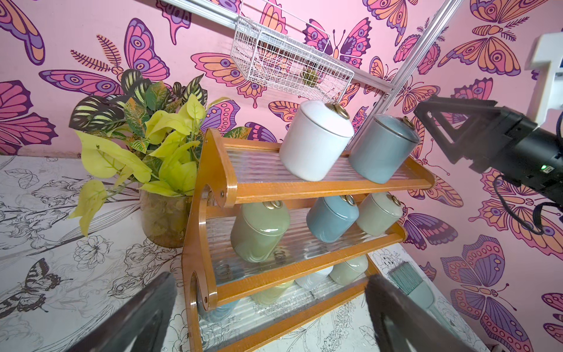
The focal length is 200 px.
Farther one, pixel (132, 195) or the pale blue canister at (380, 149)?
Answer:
pixel (132, 195)
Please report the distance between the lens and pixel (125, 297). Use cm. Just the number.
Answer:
33.6
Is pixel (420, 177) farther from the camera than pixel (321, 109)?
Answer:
yep
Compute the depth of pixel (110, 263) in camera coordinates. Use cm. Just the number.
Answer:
36.2
